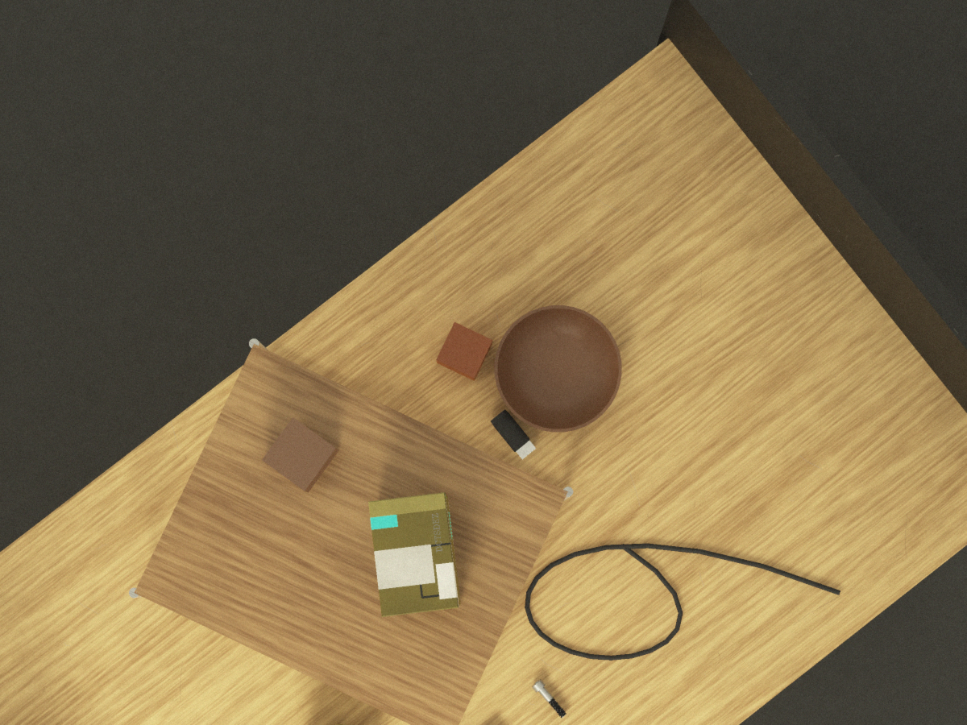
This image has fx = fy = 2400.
how far between the cube located at (300, 455) and the block located at (464, 351)
Give it in feet. 1 ft
Depth reading at the bowl located at (558, 368), in feet? 8 ft
Quick one: depth of the cube located at (300, 455), in feet? 7 ft
Work out how far the block located at (464, 351) is from the camera's viewpoint. Give it in feet. 8 ft
In this picture, how far from the camera is point (459, 441), in feet? 7 ft
How far is point (529, 331) from me, looking through this camera, in feet? 8 ft
What's the depth to point (600, 370), in feet? 8 ft
What's the z-distance of point (510, 395) from the camera, in feet? 8 ft
